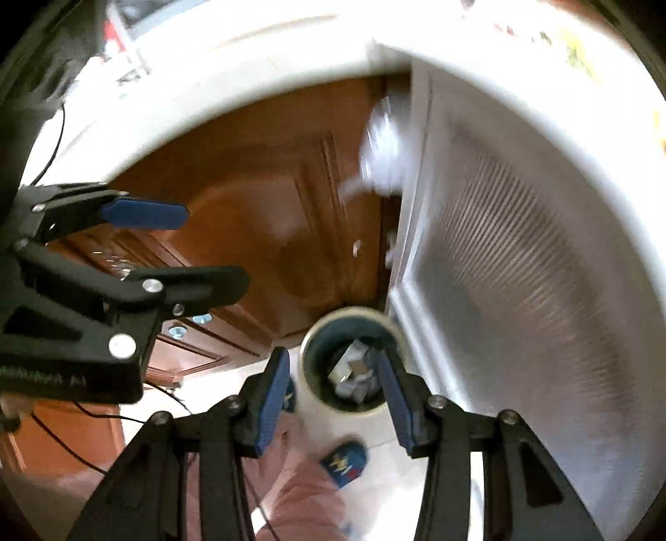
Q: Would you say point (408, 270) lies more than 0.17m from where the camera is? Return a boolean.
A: True
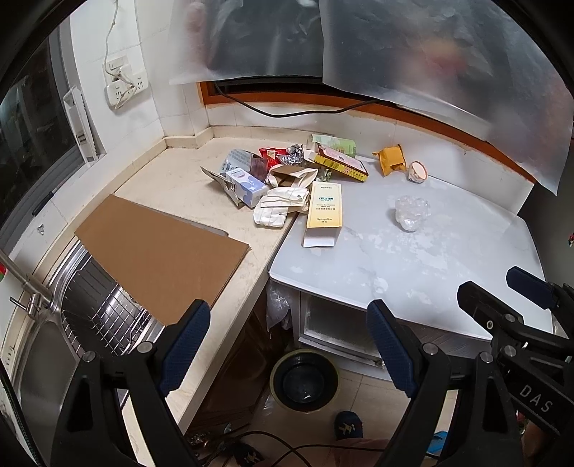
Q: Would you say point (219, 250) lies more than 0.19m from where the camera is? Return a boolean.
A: True
